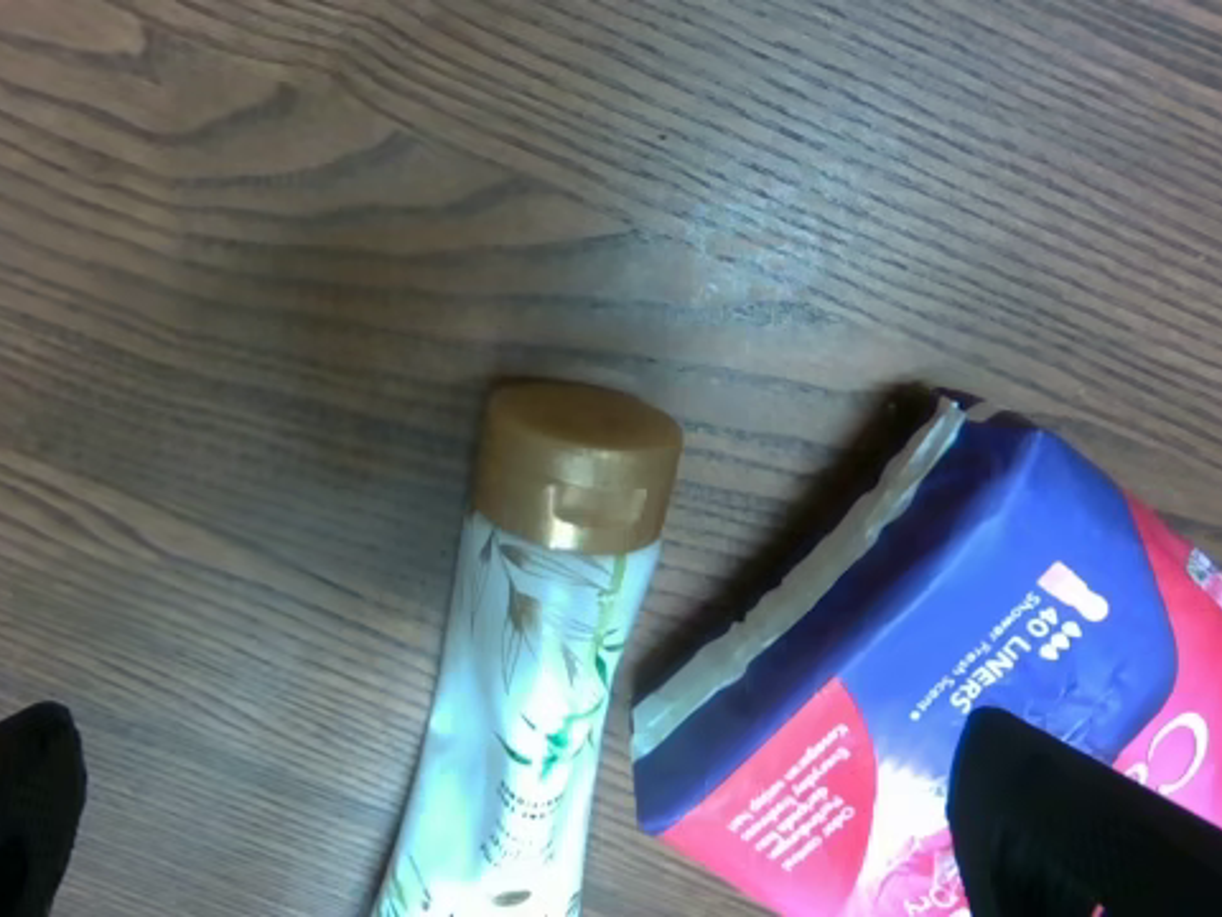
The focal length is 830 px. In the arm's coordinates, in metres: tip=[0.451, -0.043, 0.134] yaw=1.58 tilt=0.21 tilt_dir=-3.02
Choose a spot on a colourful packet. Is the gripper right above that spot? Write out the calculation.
Colourful packet: pixel (1001, 589)
Where the gripper would land: (509, 510)
Gap right in the image ≈ 0.105 m
Gap up in the image ≈ -0.013 m
Image right, in the arm's axes = (cos(yaw), sin(yaw)) = (cos(1.58), sin(1.58)) = (-0.009, 1.000)
Image up, in the arm's axes = (-sin(yaw), cos(yaw)) = (-1.000, -0.009)
Move = gap right * image right + gap up * image up = 0.105 * (-0.009, 1.000) + (-0.013) * (-1.000, -0.009) = (0.012, 0.105) m
Goal = tip + move = (0.451, -0.043) + (0.012, 0.105) = (0.463, 0.062) m
Length of the move = sqrt(0.012^2 + 0.105^2) = 0.106 m
Lined up (within 0.02 m)? 0.106 >= 0.02, so no
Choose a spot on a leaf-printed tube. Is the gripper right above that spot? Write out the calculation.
Leaf-printed tube: pixel (579, 444)
Where the gripper would land: (509, 510)
Gap right in the image ≈ 0.014 m
Gap up in the image ≈ 0.015 m
Image right, in the arm's axes = (cos(yaw), sin(yaw)) = (cos(1.58), sin(1.58)) = (-0.009, 1.000)
Image up, in the arm's axes = (-sin(yaw), cos(yaw)) = (-1.000, -0.009)
Move = gap right * image right + gap up * image up = 0.014 * (-0.009, 1.000) + 0.015 * (-1.000, -0.009) = (-0.015, 0.014) m
Goal = tip + move = (0.451, -0.043) + (-0.015, 0.014) = (0.436, -0.029) m
Length of the move = sqrt((-0.015)^2 + 0.014^2) = 0.021 m
Lined up (within 0.02 m)? 0.021 >= 0.02, so no
